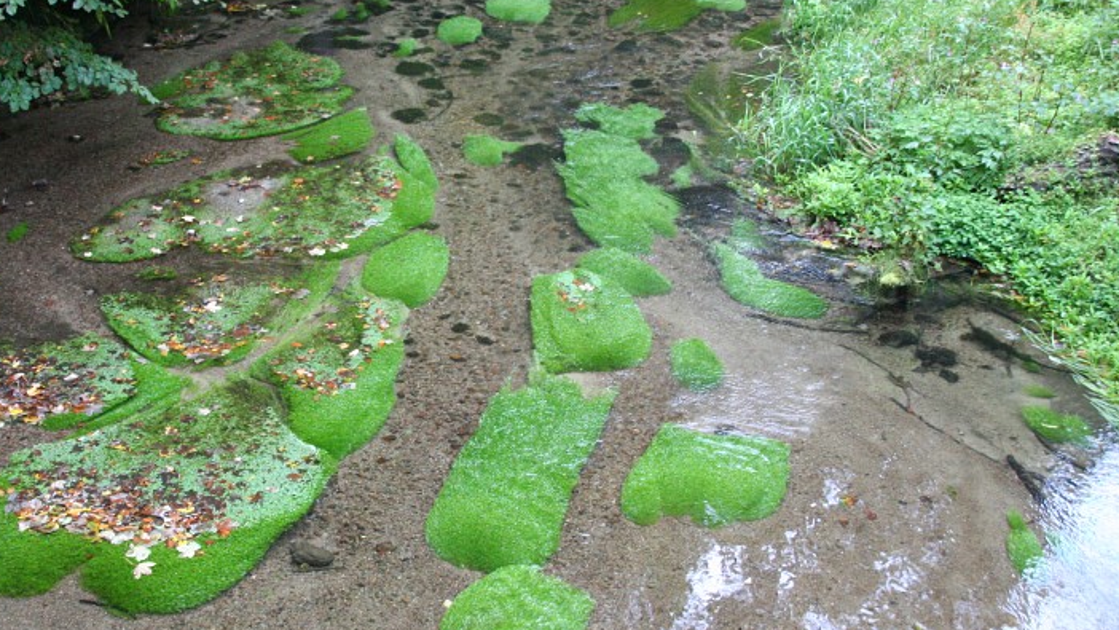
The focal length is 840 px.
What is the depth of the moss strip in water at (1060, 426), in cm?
450.0
